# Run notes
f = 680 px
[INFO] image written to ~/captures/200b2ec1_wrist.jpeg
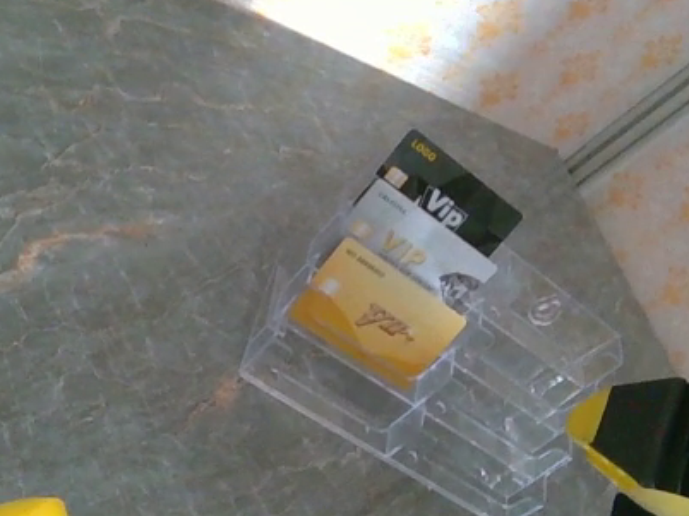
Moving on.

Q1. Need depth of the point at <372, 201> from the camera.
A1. 0.352 meters.

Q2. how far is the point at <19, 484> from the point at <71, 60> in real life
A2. 0.255 meters.

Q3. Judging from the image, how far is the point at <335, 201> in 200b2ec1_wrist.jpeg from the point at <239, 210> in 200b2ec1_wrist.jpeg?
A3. 0.093 meters.

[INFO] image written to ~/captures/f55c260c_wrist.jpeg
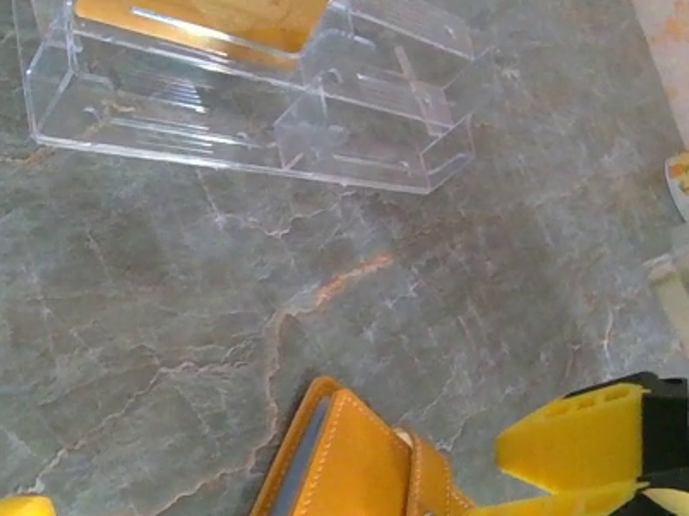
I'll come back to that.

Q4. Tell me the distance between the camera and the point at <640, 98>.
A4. 0.660 meters.

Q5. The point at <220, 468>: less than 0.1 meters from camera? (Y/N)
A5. N.

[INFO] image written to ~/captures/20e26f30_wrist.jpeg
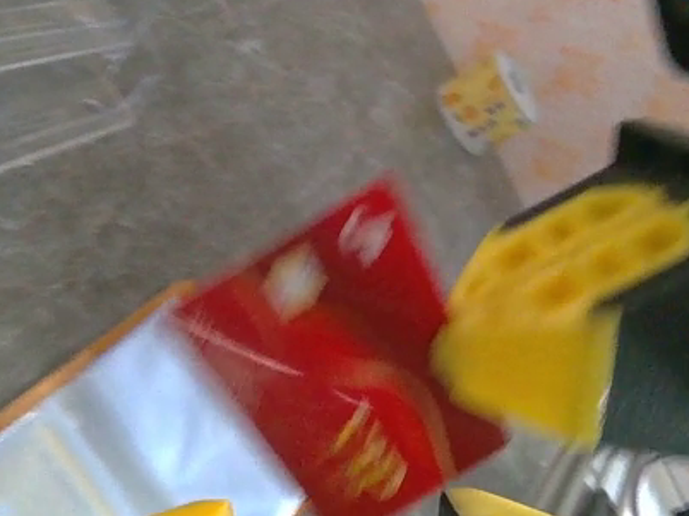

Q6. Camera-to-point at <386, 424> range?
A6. 0.156 meters.

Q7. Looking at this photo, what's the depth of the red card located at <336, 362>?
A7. 0.146 meters.

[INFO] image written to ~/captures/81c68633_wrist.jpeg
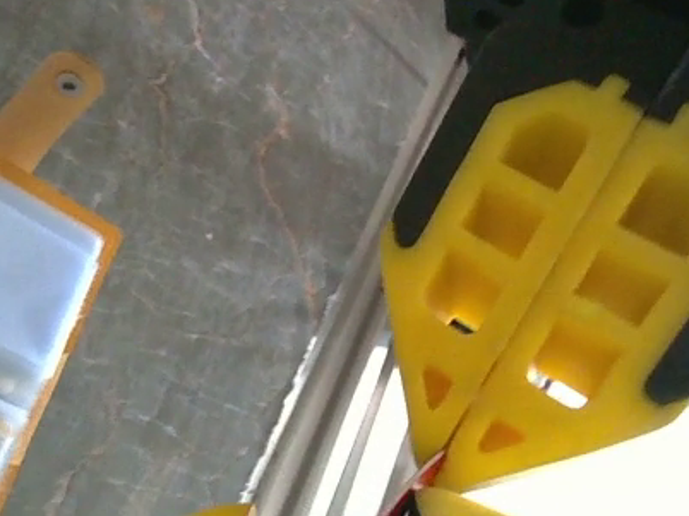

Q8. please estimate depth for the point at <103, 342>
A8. 0.261 meters.

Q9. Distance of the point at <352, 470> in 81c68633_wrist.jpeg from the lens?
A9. 0.328 meters.

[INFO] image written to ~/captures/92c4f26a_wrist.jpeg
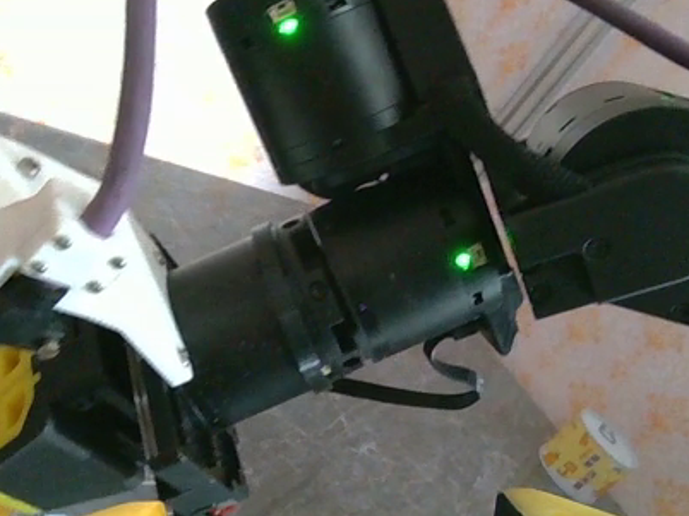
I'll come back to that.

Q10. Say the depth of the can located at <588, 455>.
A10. 0.665 meters.

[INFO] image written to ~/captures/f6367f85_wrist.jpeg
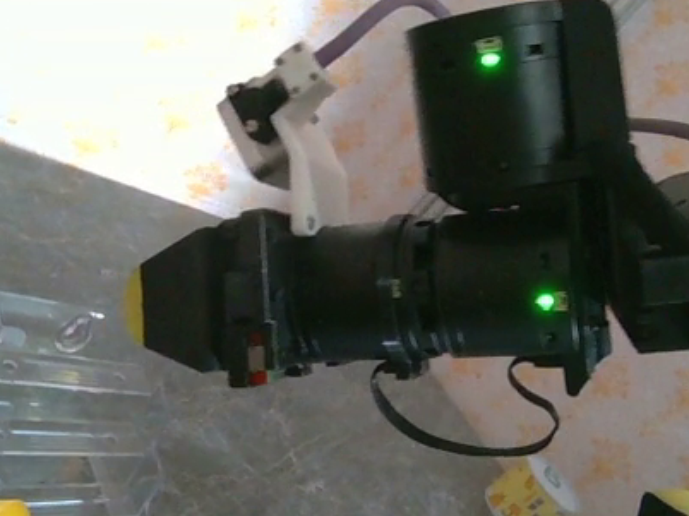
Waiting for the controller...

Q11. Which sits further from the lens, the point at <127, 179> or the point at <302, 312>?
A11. The point at <127, 179>.

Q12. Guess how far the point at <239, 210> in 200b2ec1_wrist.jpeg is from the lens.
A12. 0.420 meters.

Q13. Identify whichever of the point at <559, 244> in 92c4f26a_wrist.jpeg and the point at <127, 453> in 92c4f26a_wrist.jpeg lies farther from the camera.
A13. The point at <127, 453> in 92c4f26a_wrist.jpeg.

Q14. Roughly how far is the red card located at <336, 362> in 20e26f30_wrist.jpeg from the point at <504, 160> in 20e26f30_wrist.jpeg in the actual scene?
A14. 0.636 meters.

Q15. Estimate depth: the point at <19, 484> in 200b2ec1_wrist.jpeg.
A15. 0.252 meters.

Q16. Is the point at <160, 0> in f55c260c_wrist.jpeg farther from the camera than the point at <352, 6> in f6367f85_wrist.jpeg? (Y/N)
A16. N.

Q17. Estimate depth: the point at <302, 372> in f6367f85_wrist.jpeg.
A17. 0.269 meters.

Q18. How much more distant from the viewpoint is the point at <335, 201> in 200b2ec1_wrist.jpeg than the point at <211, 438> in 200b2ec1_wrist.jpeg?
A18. 0.174 meters.

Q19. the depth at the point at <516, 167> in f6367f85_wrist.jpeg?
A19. 0.225 meters.

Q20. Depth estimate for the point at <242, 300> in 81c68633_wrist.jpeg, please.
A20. 0.319 meters.

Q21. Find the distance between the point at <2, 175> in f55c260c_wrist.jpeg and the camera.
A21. 0.192 meters.

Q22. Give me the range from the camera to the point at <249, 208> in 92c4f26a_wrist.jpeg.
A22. 0.749 meters.

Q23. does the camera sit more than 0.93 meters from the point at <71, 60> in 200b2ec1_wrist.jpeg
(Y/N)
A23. N.

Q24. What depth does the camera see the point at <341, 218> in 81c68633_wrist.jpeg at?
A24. 0.398 meters.

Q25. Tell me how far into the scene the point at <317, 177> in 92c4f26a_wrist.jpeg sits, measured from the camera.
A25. 0.200 meters.

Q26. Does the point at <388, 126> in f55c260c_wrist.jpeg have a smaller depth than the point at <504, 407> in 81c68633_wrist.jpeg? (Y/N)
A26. N.

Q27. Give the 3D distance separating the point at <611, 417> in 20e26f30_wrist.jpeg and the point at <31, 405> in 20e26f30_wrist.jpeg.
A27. 0.168 meters.

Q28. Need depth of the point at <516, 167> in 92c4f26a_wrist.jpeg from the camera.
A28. 0.182 meters.

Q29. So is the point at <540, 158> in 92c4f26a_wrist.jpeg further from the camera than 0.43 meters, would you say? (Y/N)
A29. N.

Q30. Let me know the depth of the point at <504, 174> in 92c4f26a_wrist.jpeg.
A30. 0.185 meters.

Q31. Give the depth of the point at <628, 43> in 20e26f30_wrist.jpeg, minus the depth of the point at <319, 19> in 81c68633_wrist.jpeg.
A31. 0.200 meters.

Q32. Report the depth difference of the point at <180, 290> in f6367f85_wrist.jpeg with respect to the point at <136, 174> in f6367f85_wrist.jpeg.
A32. -0.432 meters.

